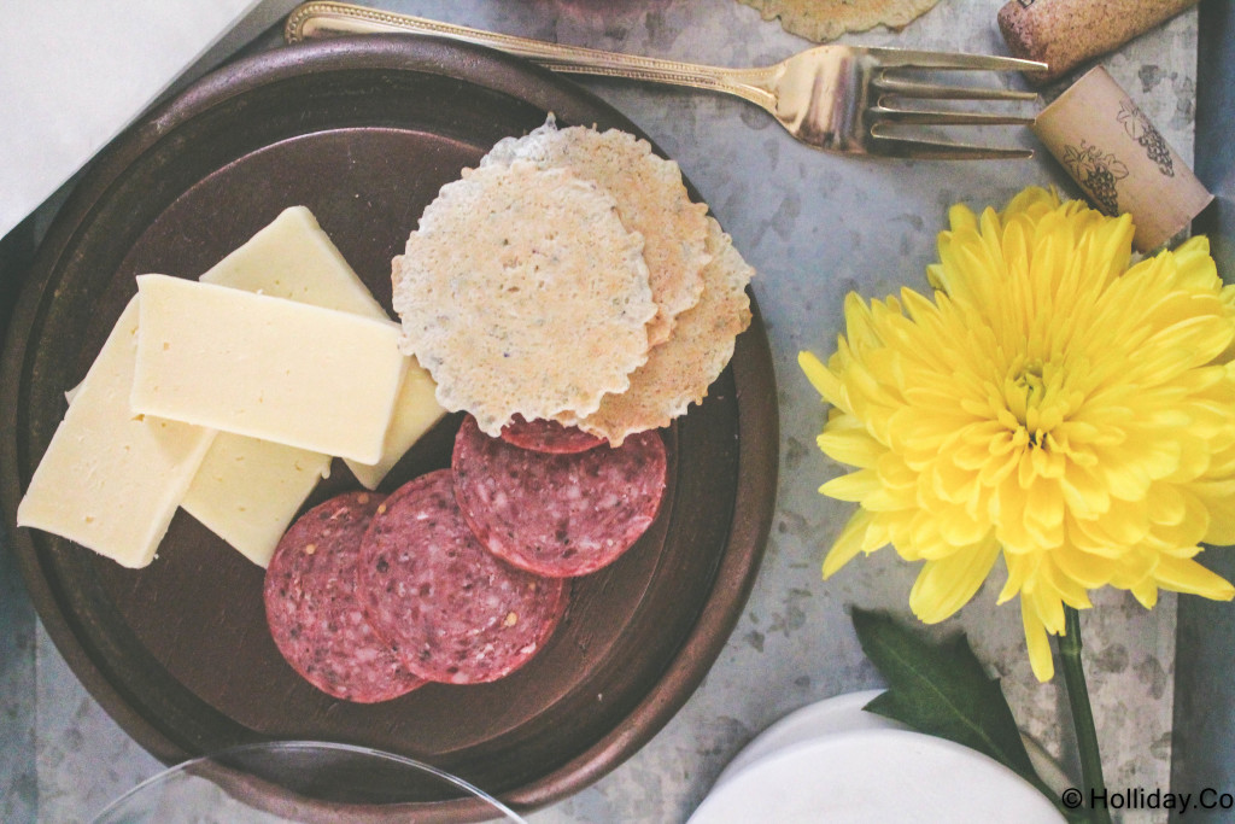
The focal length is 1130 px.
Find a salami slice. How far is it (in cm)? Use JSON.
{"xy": [450, 590], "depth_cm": 27.2}
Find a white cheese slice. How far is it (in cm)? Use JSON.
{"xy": [329, 288], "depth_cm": 27.6}
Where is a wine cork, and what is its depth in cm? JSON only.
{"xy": [1122, 159], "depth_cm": 27.4}
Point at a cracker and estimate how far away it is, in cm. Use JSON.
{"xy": [522, 296], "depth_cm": 26.1}
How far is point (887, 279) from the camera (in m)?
0.296
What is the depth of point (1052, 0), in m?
0.279
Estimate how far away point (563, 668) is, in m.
0.287
